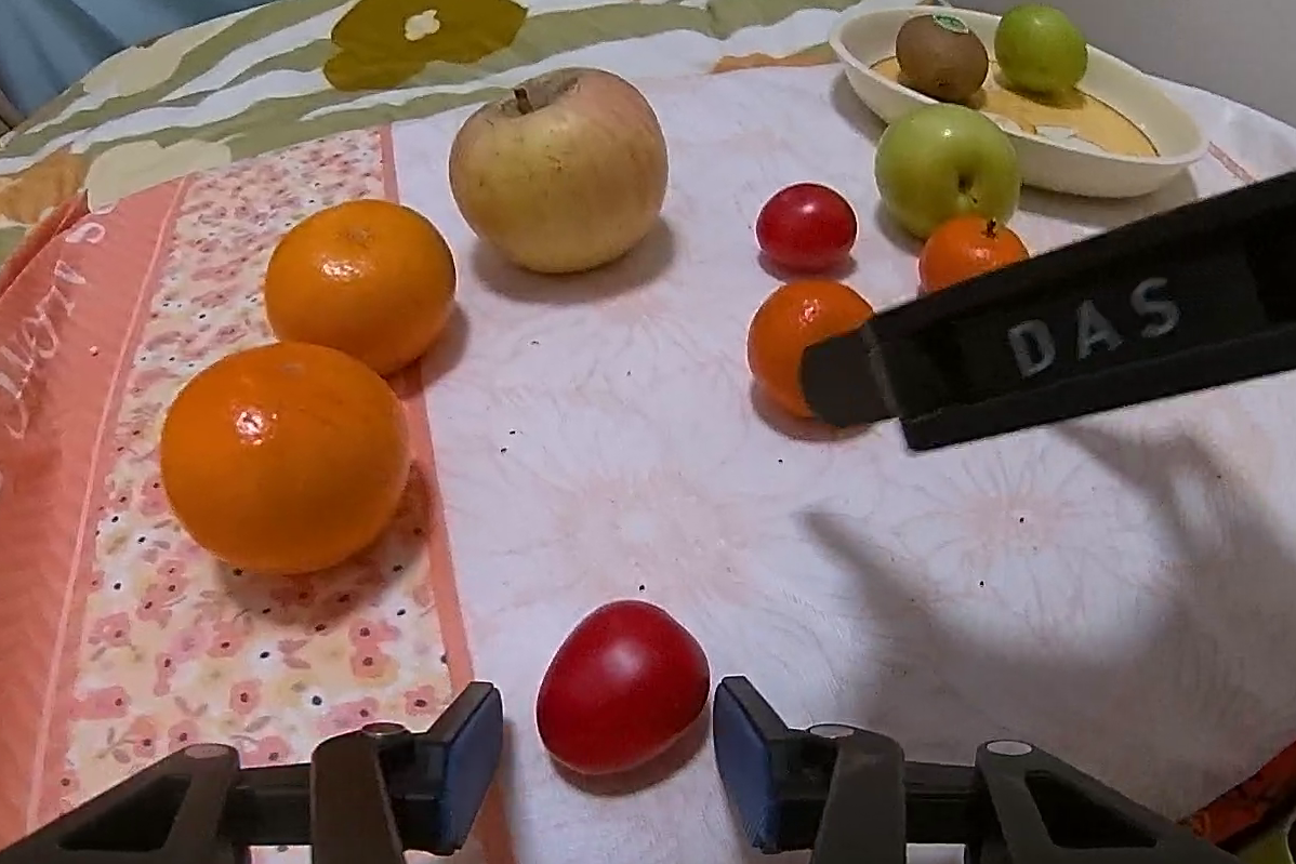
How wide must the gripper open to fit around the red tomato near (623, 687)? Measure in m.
Something like 0.04 meters.
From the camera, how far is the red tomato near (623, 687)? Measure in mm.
Looks like 143 millimeters.
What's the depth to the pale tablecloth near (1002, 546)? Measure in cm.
The pale tablecloth near (1002, 546) sits about 19 centimeters away.
